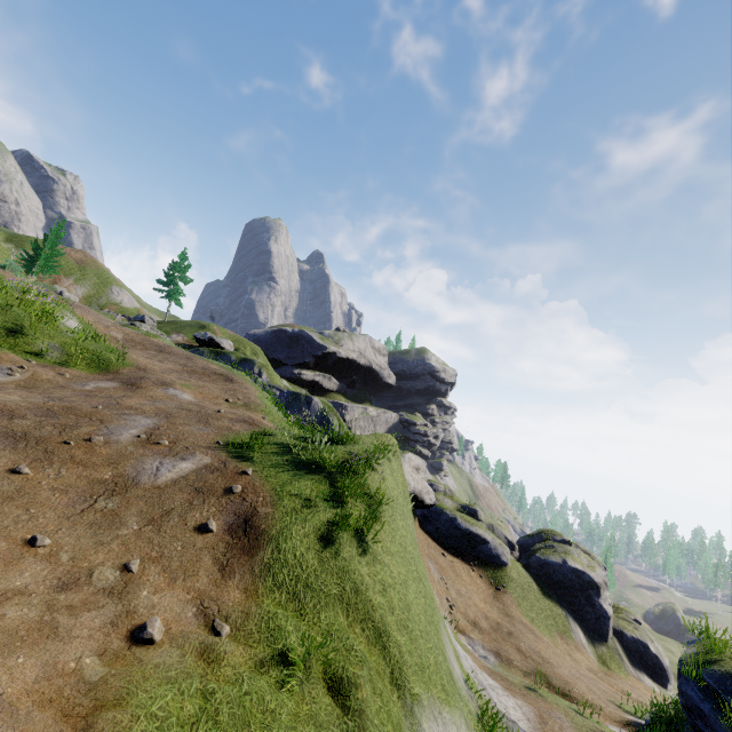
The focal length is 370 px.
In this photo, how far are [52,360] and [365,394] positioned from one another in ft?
184

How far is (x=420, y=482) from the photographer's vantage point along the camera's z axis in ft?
59.3

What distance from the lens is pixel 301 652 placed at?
17.8 ft

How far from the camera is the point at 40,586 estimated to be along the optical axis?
15.0ft

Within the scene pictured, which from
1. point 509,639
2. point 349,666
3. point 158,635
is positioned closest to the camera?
point 158,635

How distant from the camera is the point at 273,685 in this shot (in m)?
4.85

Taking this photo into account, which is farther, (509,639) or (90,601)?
(509,639)

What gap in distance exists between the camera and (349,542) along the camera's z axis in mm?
7863

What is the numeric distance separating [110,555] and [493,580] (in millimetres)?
23383

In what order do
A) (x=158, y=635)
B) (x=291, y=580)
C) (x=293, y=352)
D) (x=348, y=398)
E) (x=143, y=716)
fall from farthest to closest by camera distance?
(x=348, y=398) → (x=293, y=352) → (x=291, y=580) → (x=158, y=635) → (x=143, y=716)

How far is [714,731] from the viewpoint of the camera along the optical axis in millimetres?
8930

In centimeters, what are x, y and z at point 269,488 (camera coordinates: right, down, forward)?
(-214, 272, 810)

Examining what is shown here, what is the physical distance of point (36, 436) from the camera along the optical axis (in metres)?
7.62

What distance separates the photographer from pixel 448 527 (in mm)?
24344

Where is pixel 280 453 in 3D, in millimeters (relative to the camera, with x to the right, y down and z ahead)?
(-2394, 2458, 10281)

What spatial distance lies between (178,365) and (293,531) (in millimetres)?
17959

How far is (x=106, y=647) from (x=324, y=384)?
54.9 m

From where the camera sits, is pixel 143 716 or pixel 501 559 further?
pixel 501 559

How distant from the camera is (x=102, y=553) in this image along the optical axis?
5480 millimetres

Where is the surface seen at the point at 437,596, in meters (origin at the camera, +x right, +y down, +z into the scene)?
(3.42, 11.04, 17.53)

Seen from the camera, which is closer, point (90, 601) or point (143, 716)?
point (143, 716)

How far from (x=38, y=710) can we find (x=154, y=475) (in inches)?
182

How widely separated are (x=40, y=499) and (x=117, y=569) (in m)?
1.95
